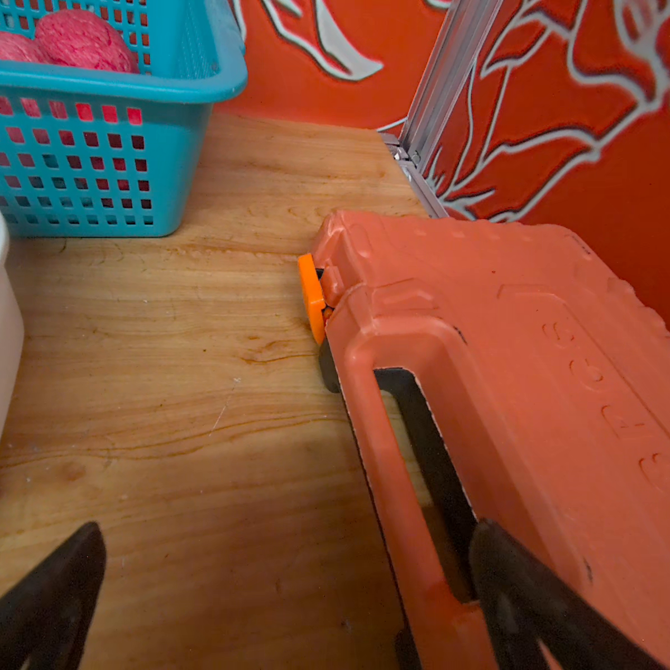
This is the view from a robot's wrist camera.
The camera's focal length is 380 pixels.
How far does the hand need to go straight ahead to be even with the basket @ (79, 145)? 13.7cm or so.
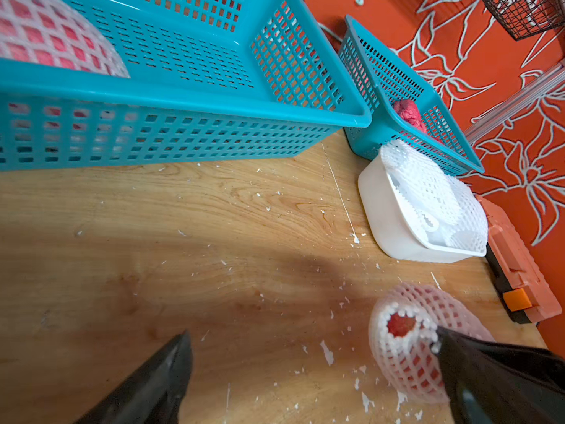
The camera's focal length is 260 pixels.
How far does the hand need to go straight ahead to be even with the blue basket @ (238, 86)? 30.3cm or so.
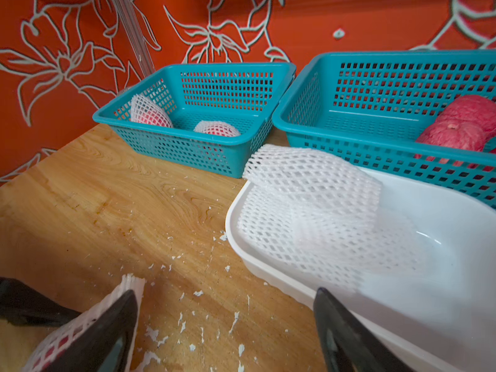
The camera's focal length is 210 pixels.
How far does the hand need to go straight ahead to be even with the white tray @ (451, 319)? 6.0cm or so.
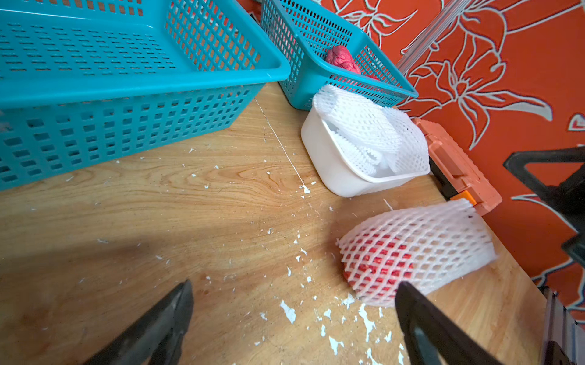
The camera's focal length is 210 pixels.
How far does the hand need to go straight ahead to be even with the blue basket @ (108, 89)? 5.0cm or so.
